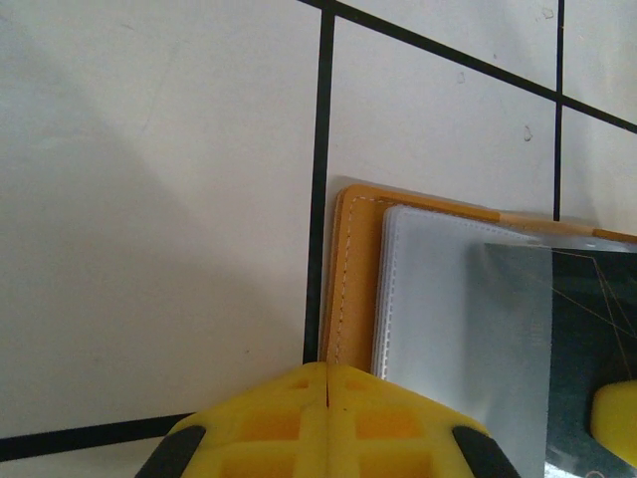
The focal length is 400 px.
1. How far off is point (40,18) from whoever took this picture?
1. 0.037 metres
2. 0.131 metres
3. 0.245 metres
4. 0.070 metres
4
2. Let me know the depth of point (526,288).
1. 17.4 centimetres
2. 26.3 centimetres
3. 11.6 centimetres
3
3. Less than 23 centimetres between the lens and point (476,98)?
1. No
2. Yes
2
